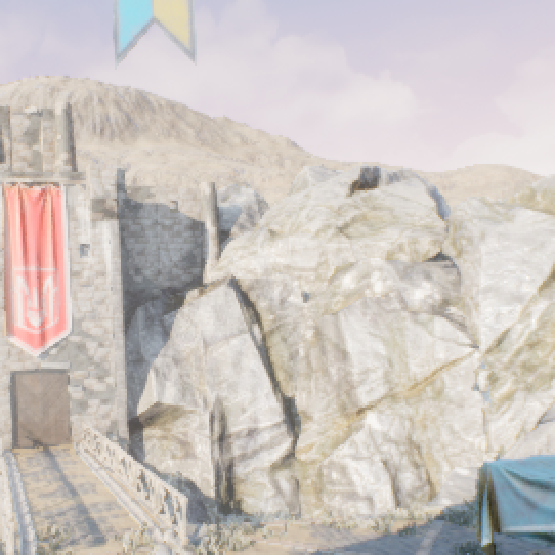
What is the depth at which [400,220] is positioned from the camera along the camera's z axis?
39.0 meters

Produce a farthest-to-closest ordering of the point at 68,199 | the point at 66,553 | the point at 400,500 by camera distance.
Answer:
the point at 68,199 > the point at 400,500 > the point at 66,553

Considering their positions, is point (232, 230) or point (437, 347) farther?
point (232, 230)

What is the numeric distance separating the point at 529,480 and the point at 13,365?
1064 inches

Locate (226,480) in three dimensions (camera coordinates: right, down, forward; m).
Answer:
(-2.72, 10.26, 32.57)

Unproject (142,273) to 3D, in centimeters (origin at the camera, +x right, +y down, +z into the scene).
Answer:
(-810, -20, 3782)

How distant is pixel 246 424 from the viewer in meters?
33.7

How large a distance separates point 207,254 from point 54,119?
12520 mm

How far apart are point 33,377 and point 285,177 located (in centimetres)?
5286

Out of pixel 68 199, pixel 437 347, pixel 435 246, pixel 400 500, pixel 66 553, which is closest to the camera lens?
pixel 66 553

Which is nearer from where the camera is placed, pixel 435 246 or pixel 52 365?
pixel 52 365

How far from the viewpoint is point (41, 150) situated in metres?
38.2

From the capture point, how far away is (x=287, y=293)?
37631mm

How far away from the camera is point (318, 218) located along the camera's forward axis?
1537 inches

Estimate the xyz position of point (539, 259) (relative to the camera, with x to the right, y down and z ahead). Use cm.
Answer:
(1097, -66, 3149)

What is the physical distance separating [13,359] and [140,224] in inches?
441

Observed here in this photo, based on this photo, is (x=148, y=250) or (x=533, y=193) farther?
(x=148, y=250)

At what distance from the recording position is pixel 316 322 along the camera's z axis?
3576cm

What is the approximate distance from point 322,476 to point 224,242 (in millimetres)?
15446

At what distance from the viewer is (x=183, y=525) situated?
52.3ft

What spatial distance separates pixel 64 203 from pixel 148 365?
388 inches

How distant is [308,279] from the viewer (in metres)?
37.7

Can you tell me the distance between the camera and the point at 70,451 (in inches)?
1183
